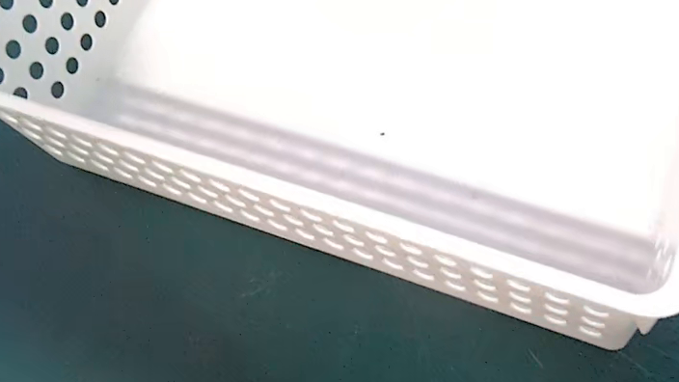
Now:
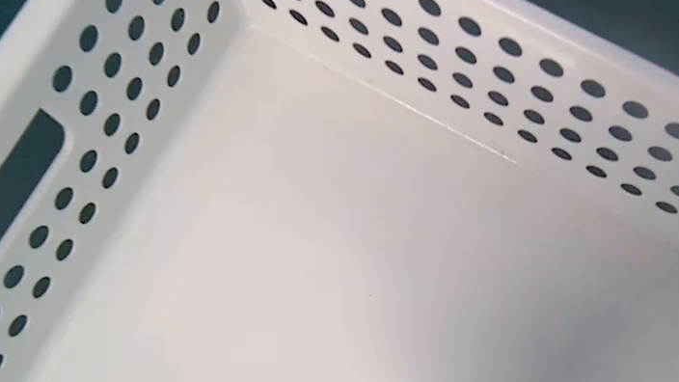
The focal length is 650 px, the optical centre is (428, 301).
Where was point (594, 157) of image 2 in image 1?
out of view
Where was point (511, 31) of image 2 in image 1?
out of view
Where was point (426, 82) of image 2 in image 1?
out of view
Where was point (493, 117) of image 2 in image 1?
out of view
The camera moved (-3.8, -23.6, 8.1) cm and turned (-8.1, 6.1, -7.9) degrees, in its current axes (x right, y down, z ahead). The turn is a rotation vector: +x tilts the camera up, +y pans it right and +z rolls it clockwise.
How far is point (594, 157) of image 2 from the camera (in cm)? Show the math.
In image 1: out of view, so can't triangulate
Depth ≈ 23.8 cm
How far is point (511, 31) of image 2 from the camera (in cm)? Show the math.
In image 1: out of view, so can't triangulate
Depth ≈ 20.1 cm
